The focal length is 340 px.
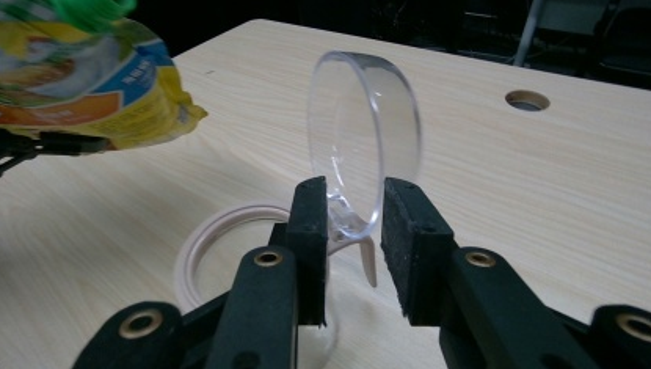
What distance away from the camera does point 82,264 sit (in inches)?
11.65

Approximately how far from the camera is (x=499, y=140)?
0.367 metres

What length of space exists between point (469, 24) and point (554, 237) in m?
2.052

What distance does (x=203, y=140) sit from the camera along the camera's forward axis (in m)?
0.410

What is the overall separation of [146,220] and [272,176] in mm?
127

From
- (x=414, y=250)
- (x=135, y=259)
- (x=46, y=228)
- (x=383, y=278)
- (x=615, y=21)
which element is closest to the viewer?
(x=414, y=250)

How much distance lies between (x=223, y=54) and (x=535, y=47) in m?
1.699

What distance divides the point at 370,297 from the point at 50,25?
235 millimetres

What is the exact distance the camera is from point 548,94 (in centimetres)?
42.2

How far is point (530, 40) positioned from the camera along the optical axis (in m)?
1.447

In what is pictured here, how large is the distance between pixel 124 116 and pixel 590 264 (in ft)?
1.115

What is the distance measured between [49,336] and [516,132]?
46.6cm

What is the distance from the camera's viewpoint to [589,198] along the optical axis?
301 mm

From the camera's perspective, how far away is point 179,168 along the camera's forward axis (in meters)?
0.377

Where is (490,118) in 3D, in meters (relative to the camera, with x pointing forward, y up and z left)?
(0.397, 0.077, -0.193)

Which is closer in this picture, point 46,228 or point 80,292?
point 80,292

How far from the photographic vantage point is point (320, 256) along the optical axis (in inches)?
2.99

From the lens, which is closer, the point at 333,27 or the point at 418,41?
the point at 333,27

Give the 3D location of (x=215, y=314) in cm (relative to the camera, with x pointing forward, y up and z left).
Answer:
(6.8, -2.6, 2.2)

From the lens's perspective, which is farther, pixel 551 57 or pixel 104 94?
pixel 551 57

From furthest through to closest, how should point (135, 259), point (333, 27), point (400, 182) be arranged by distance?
point (333, 27), point (135, 259), point (400, 182)

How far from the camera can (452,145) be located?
0.367m

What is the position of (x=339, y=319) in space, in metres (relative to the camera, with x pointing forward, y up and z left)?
(0.243, -0.096, -0.010)
